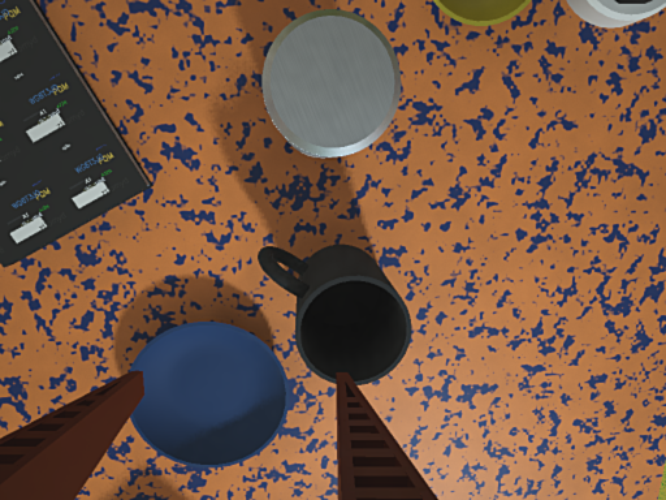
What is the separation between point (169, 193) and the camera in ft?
1.054

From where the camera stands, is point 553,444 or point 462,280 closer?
point 462,280

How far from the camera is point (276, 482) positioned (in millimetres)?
379

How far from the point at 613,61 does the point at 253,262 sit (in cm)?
31.6

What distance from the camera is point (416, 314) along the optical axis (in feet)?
1.166

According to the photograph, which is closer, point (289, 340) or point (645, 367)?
point (289, 340)

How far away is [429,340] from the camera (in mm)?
361

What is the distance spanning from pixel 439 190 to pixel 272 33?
16.9 centimetres

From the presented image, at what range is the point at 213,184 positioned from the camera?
322 mm

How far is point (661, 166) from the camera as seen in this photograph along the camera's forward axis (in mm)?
343

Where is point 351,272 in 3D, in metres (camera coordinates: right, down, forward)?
(0.011, 0.014, 0.253)

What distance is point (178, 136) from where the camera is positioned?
31.3 cm

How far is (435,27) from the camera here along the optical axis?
31.0 centimetres

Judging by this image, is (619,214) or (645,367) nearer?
(619,214)

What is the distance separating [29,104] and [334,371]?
27.4cm

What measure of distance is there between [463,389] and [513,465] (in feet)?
0.308

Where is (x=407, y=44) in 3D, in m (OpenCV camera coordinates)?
(0.055, -0.150, 0.311)
